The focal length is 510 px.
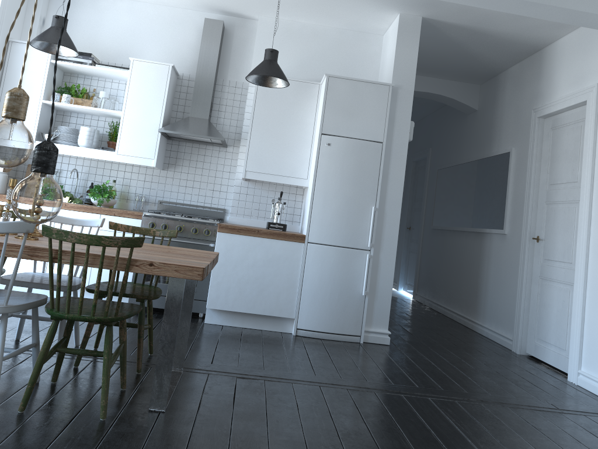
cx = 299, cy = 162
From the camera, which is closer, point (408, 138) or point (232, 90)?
point (408, 138)

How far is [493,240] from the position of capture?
5.87 metres

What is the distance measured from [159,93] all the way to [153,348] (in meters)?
2.54

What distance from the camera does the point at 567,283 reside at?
4506mm

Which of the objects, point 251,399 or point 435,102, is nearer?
point 251,399

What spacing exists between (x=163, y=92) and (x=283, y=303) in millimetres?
2350

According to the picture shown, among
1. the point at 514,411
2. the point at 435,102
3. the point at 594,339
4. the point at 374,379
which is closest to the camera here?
the point at 514,411

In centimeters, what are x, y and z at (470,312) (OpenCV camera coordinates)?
(207, 180, 621)

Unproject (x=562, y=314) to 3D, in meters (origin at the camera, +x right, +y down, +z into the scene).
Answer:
(2.31, 1.33, 4.52)

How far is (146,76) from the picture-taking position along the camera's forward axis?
509 cm

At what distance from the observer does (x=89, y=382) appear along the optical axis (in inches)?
108

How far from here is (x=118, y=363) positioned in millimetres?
3108

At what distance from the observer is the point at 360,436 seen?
2.50 metres

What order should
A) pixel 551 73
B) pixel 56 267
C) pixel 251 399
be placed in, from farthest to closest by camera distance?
pixel 551 73 → pixel 56 267 → pixel 251 399

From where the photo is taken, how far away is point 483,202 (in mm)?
6236

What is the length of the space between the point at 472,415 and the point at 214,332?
6.92 ft

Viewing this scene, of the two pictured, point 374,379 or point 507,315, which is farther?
point 507,315

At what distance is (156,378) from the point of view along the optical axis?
8.18ft

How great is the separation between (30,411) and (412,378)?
245 cm

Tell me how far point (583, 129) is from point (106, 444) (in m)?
4.41

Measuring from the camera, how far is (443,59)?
6.10 metres

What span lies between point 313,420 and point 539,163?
3.72 metres

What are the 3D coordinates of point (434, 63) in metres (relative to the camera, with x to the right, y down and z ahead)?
(1.65, -1.21, 6.27)
